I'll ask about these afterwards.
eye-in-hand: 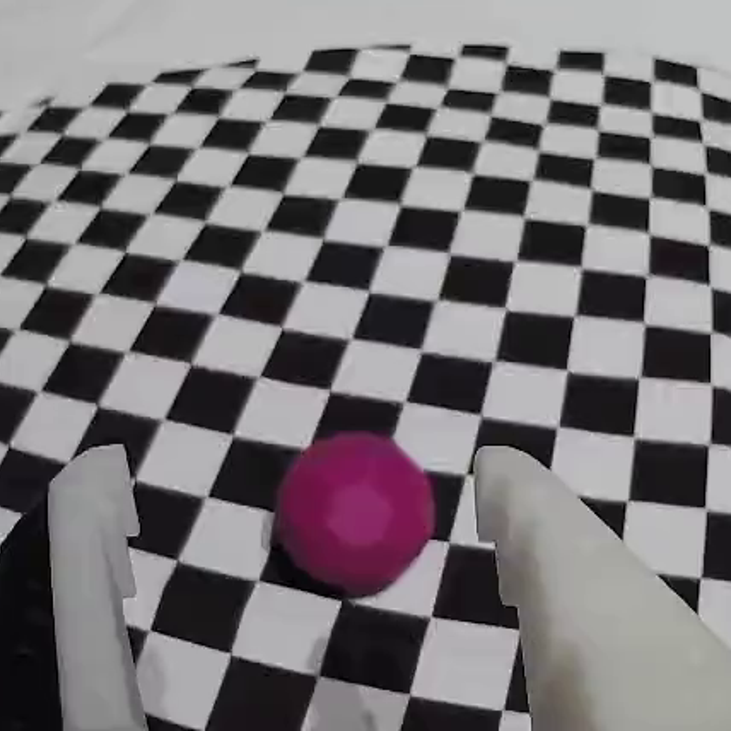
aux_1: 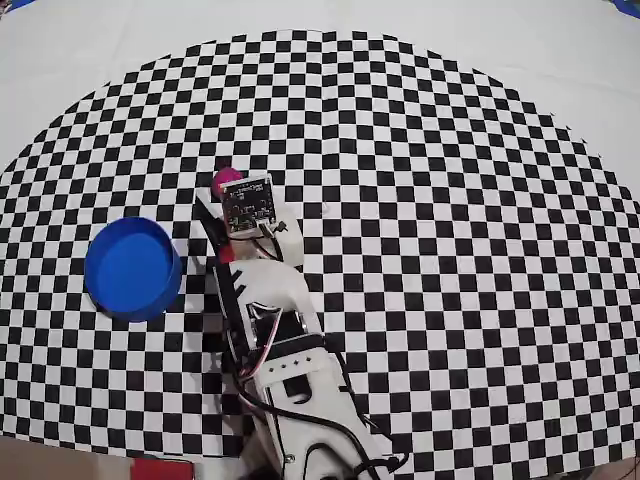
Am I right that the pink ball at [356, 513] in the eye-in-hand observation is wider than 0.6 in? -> Yes
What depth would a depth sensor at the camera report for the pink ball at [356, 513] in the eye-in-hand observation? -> 7 in
